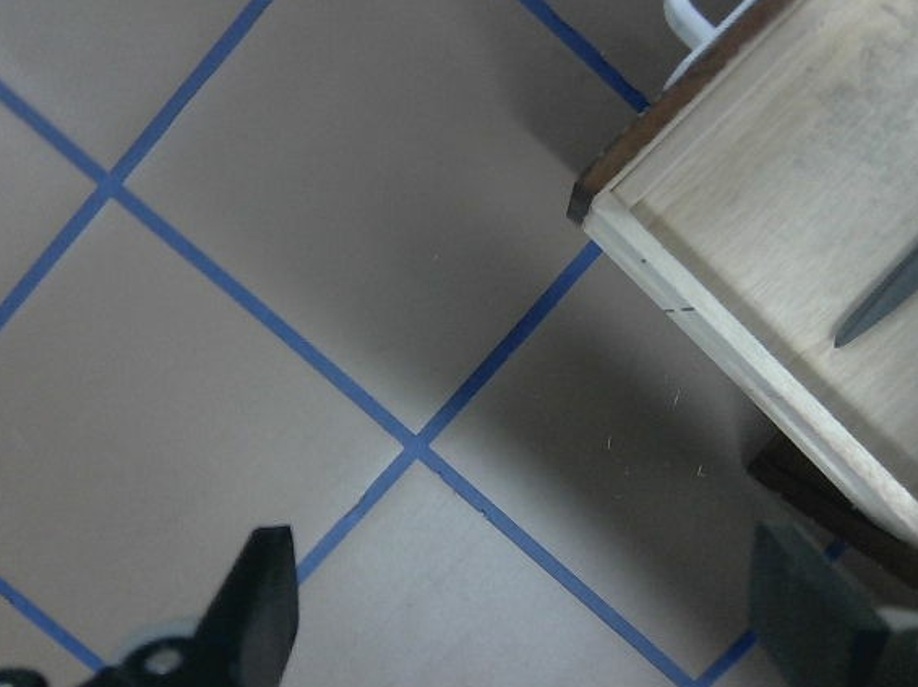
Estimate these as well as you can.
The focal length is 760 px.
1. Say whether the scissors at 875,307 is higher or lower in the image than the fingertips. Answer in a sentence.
In the image, the scissors at 875,307 appears higher than the fingertips.
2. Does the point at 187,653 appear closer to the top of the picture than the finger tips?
No.
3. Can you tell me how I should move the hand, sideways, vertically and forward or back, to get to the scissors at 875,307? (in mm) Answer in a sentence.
It's 157 mm to the right, 21 mm up and 174 mm forward.
